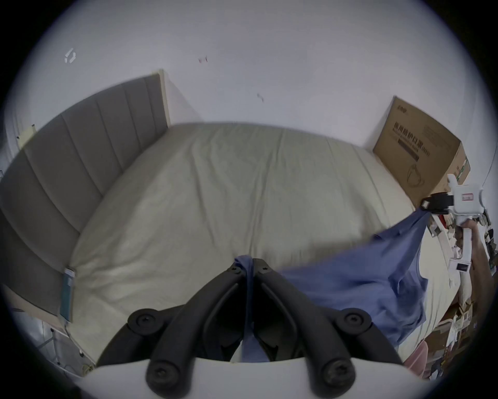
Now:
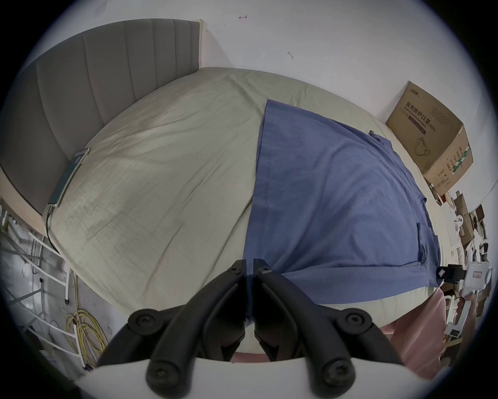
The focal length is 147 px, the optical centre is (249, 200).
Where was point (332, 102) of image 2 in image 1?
[309, 157]
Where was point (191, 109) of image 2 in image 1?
[145, 235]
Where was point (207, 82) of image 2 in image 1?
[166, 166]
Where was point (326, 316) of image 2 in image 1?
on the gripper
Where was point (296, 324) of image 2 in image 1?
on the gripper
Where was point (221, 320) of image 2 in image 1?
on the gripper
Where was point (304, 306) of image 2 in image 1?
on the gripper
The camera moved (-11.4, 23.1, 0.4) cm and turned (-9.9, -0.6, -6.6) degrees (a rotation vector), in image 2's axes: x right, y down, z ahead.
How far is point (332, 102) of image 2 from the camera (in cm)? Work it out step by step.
Match in image 1: (309, 157)
Lens distortion: too large to triangulate
Depth ≈ 55.5 cm
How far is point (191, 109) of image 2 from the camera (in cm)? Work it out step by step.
Match in image 1: (145, 235)
Lens distortion: too large to triangulate
Depth ≈ 30.5 cm
